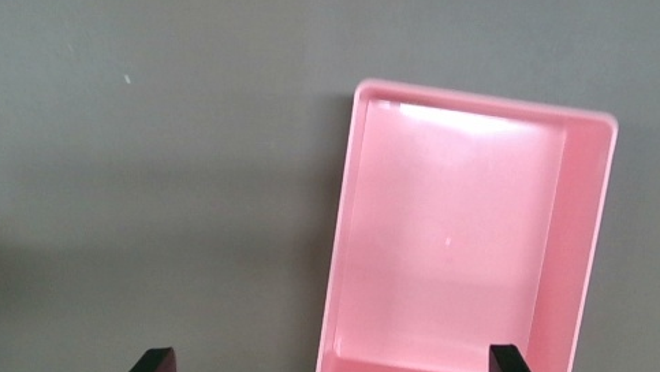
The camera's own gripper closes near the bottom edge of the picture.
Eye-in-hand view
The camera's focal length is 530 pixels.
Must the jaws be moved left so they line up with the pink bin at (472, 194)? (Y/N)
N
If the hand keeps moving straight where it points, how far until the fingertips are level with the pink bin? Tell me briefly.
Estimated 0.414 m.
